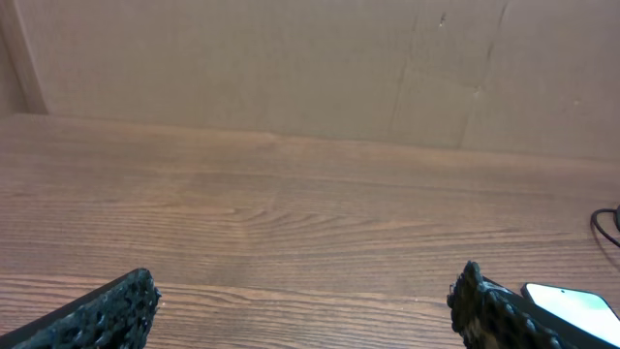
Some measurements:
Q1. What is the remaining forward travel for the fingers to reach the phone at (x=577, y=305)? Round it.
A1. Estimated 0.15 m.

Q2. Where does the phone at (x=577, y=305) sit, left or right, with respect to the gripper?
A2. That's right.

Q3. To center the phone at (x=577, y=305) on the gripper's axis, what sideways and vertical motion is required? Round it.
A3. Move 0.26 m to the right and 0.17 m down.

